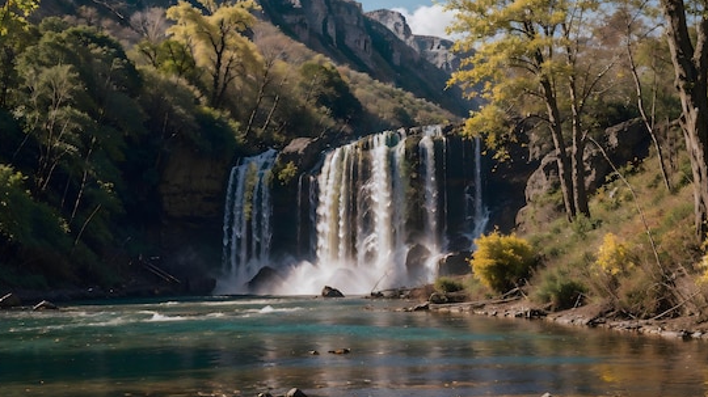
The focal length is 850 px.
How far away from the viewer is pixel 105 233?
169 ft

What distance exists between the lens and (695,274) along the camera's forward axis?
1767 cm

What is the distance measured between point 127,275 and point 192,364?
3999cm

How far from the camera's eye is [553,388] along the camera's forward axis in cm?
1118

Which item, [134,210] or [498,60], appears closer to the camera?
[498,60]

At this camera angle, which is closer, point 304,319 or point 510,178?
point 304,319

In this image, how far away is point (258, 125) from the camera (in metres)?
75.6

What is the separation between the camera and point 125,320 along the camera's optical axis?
88.0 ft

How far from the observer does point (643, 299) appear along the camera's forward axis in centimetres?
1948

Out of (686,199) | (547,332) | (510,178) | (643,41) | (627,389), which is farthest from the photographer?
(510,178)

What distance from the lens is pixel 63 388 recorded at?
11.9m

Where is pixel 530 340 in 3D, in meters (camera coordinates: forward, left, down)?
(17.74, -3.69, 2.96)

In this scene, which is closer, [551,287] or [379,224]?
[551,287]

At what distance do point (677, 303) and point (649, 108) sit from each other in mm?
23320

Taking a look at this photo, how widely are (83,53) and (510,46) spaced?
1534 inches

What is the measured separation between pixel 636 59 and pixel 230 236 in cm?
3349

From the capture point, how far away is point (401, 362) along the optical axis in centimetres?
1460

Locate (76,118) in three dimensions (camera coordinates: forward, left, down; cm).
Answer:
(5014, 1648, -475)

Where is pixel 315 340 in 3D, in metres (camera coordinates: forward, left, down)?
(19.41, 0.89, 3.25)

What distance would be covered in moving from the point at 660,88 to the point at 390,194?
20.6 meters

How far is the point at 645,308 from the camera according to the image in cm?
1925

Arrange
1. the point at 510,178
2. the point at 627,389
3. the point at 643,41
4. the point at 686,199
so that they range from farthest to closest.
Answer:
the point at 510,178, the point at 643,41, the point at 686,199, the point at 627,389

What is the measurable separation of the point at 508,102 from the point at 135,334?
15.7m
